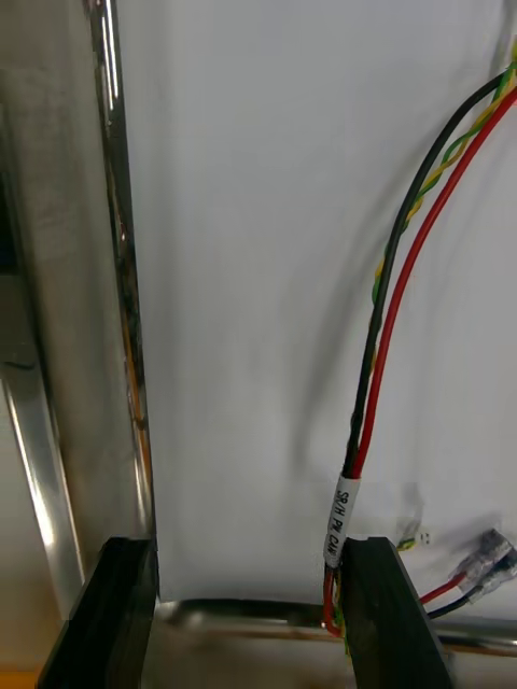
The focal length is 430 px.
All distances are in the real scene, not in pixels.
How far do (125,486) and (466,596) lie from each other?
0.12 meters

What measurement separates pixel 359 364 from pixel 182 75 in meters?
0.08

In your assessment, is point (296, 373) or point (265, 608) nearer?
point (296, 373)

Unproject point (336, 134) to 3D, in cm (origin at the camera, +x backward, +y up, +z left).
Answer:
(-9.5, 4.7, -2.0)

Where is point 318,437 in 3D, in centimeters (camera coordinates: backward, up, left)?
(-12.6, -2.8, -2.0)

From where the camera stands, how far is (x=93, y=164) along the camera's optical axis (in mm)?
94

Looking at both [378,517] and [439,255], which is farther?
[378,517]

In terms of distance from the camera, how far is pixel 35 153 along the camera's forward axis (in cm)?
8.0

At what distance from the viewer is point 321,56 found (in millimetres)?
89

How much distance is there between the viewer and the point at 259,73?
91 millimetres

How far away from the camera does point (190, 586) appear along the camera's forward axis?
0.15 meters

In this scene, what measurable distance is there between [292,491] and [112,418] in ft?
0.20

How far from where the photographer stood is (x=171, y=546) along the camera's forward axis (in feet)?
0.48

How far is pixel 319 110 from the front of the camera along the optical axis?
0.09m

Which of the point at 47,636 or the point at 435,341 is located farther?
the point at 47,636

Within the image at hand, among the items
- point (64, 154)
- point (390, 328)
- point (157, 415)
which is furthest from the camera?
point (157, 415)

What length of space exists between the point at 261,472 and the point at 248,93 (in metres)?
0.10

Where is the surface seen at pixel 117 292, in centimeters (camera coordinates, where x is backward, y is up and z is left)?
(-11.1, 1.4, 3.4)

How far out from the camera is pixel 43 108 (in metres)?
0.08

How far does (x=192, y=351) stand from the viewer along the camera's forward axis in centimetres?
11.8

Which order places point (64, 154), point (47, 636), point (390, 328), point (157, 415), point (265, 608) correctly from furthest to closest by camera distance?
point (47, 636) → point (265, 608) → point (157, 415) → point (390, 328) → point (64, 154)

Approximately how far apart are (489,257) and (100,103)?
0.10 metres

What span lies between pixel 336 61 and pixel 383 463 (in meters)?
0.11
